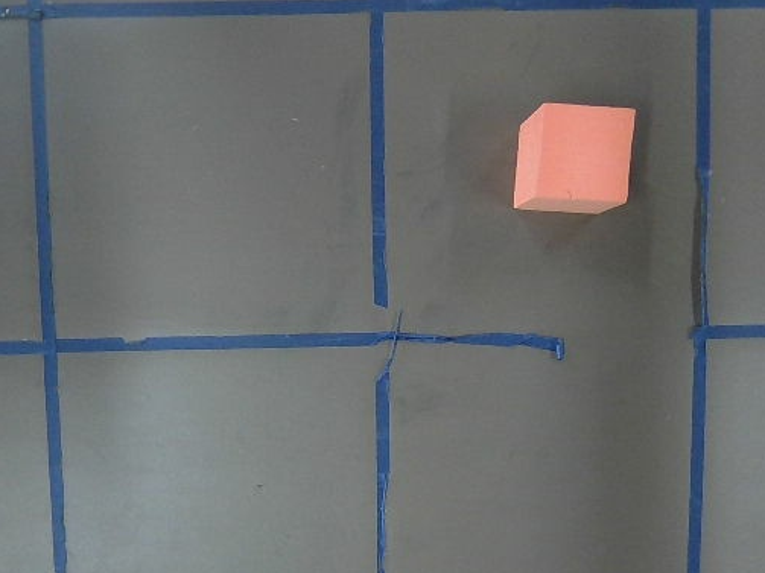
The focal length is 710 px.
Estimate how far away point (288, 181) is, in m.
0.510
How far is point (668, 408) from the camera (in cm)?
52.9
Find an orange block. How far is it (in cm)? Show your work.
Pixel: (575, 148)
Endpoints: (517, 154), (628, 162)
Apparent size = sqrt((628 - 517)^2 + (162 - 154)^2) = 111 px
Actual size ≈ 7.5 cm
Distance = focal length * actual size / apparent size = 710 * 7.5 / 111 = 48.0 cm
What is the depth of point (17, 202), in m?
0.509
